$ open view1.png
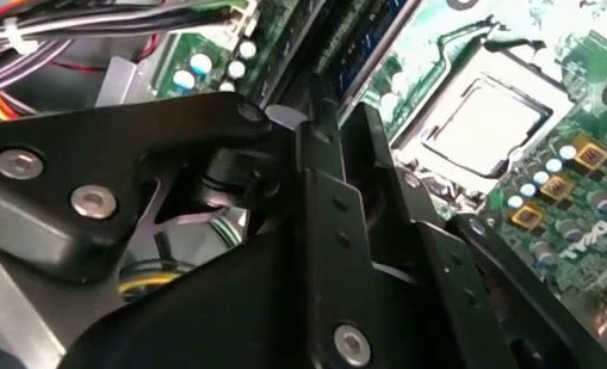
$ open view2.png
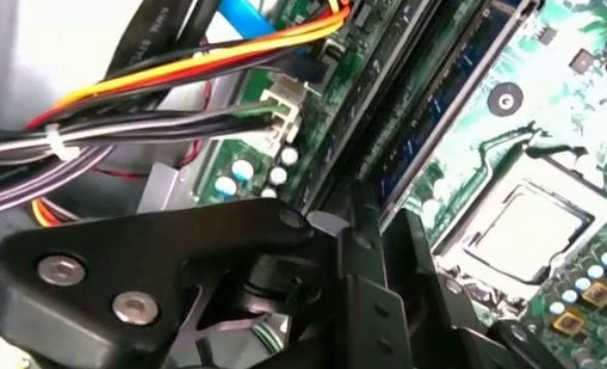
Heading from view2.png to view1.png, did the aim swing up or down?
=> Down.
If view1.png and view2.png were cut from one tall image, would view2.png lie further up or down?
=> Up.
